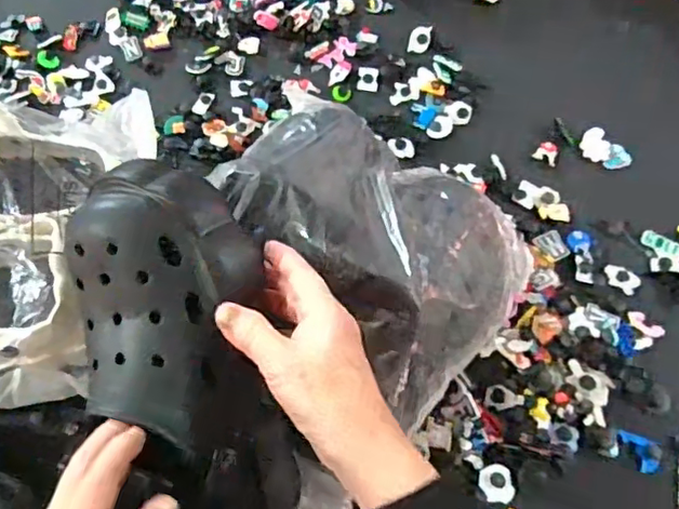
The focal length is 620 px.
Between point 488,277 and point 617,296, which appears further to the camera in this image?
point 617,296

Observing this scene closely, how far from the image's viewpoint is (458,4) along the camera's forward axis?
73.9 cm

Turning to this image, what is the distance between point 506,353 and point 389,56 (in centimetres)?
33.9

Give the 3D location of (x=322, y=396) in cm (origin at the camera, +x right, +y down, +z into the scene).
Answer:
(-1.3, 7.4, 34.8)

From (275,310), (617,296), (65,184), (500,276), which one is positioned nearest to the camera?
(275,310)

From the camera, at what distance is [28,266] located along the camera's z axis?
0.439 m

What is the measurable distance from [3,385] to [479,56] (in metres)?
0.586

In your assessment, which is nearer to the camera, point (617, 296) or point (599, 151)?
point (617, 296)

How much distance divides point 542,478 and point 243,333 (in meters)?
0.296

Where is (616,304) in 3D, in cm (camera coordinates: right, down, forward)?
(23.4, 3.9, 61.5)

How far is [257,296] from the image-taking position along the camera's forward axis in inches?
16.70

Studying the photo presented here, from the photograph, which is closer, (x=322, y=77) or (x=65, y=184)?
(x=65, y=184)

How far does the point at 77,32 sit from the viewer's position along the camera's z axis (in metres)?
0.663

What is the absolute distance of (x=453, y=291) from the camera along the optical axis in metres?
0.480

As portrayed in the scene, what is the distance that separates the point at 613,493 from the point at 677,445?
0.068 metres

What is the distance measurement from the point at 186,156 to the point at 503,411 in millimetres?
367

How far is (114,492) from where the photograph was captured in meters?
0.341

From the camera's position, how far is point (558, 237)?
2.063 ft

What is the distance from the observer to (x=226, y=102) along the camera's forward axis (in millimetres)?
649

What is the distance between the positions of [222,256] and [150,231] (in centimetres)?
5.0

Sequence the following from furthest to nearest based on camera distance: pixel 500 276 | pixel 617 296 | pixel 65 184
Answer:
pixel 617 296, pixel 500 276, pixel 65 184

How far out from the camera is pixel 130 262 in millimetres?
386

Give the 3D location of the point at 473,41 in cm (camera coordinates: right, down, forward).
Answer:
(14.3, -24.2, 72.1)
